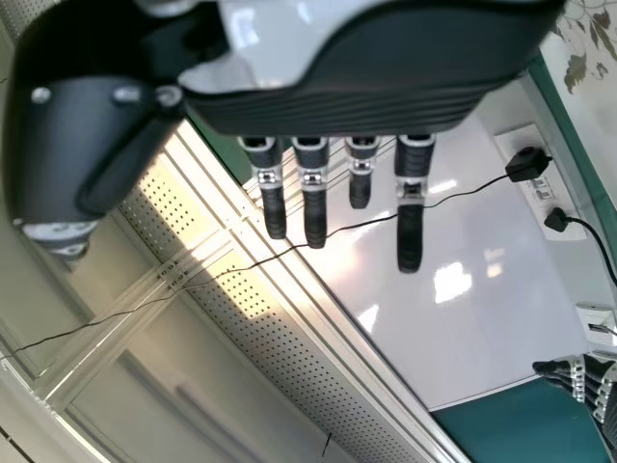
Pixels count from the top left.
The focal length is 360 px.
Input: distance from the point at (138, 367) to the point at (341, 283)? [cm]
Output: ~48 centimeters.
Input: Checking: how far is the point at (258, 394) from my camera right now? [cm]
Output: ~89 centimeters.
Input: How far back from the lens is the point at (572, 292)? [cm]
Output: ~60 centimeters.
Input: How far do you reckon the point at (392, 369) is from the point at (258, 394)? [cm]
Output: ~35 centimeters.
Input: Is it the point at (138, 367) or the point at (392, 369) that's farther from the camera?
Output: The point at (392, 369).
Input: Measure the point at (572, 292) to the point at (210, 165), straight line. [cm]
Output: ~76 centimeters.
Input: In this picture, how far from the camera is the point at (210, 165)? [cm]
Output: ~71 centimeters.
